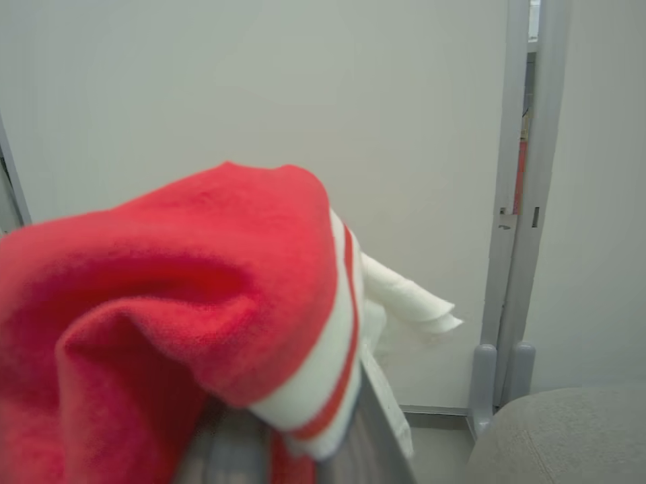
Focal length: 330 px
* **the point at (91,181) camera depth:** 61.2 cm
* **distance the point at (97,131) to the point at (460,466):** 96.2 cm
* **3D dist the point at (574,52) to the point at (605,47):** 4.2 cm
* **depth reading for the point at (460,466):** 67.4 cm
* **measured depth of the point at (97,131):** 57.9 cm
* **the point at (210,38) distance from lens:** 51.9 cm
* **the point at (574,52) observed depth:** 51.7 cm
